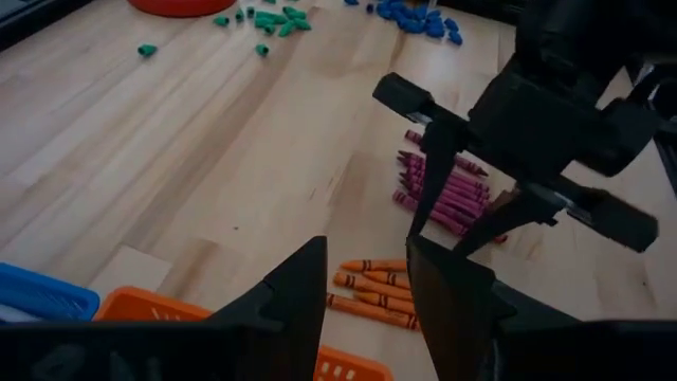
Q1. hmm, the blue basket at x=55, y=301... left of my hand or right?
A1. left

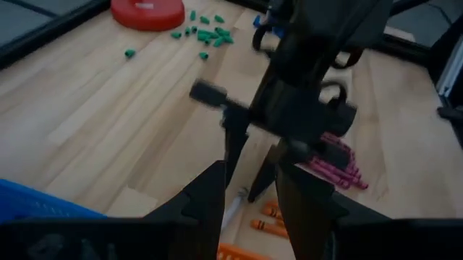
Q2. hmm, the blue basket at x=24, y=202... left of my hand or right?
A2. left

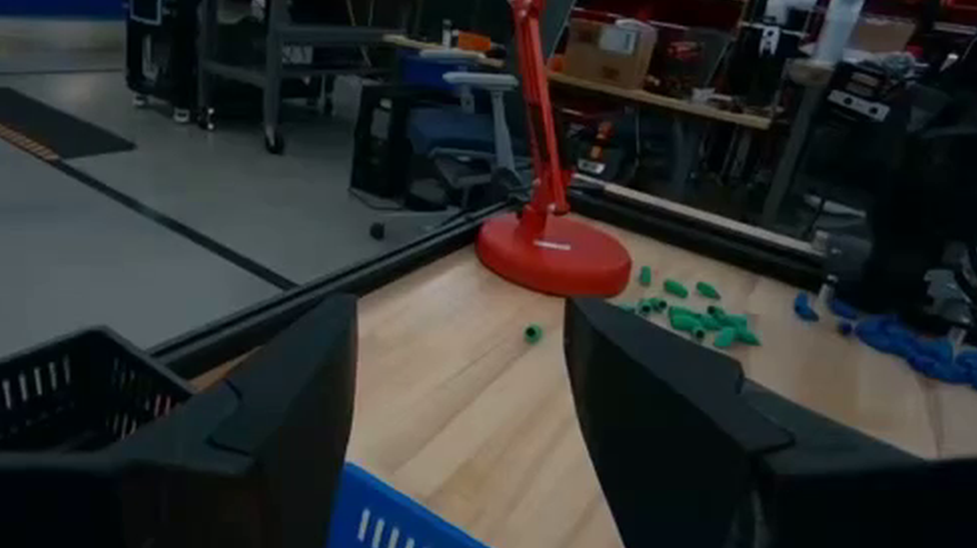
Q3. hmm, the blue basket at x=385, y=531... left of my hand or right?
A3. left

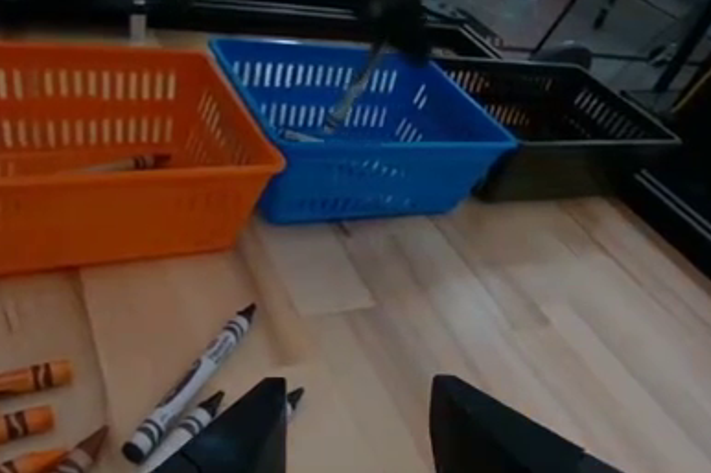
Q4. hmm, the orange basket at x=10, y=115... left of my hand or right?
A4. left

